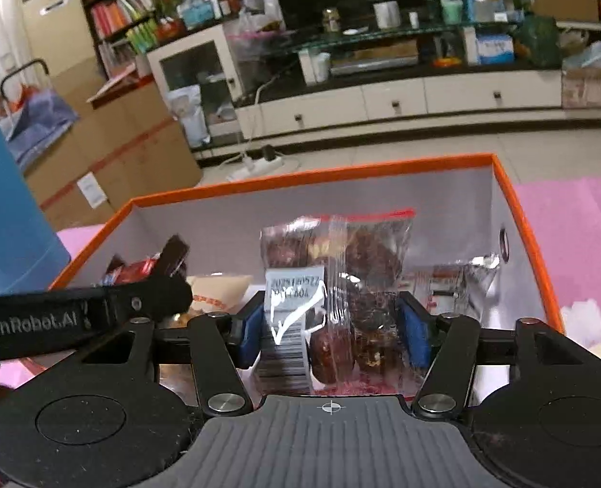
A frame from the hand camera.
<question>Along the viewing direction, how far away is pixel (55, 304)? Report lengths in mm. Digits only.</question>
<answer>94</answer>
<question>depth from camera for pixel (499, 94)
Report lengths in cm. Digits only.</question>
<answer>110.8</answer>
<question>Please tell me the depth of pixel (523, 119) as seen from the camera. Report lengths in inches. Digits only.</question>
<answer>44.3</answer>
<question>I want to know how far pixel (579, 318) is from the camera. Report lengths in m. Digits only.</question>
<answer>0.184</answer>
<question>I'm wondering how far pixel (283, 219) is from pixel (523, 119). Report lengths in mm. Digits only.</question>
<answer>1315</answer>
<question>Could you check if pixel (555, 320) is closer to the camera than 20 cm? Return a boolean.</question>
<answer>true</answer>
